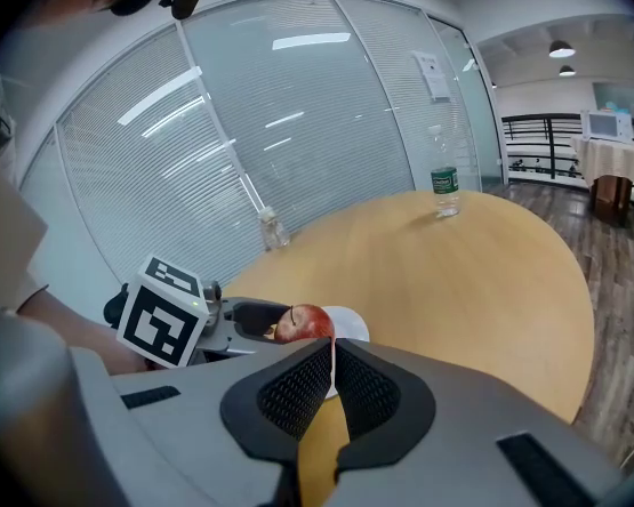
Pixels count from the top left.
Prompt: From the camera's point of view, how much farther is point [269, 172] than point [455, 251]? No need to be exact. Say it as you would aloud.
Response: twenty-four inches

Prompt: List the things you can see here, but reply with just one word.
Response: Table

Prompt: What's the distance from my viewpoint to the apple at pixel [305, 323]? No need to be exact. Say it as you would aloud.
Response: eight inches

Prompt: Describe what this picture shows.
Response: A wrist or hand-held gripper camera looks over a round wooden table with an apple, a white dish and clear bottles on it, in a room with glass walls and blinds.

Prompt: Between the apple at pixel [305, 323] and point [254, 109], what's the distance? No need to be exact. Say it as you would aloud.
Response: forty-two inches

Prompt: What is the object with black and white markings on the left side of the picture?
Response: It is a white cube with black square marker patterns on its faces.

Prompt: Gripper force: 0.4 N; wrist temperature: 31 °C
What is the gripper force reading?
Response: 0.4 N

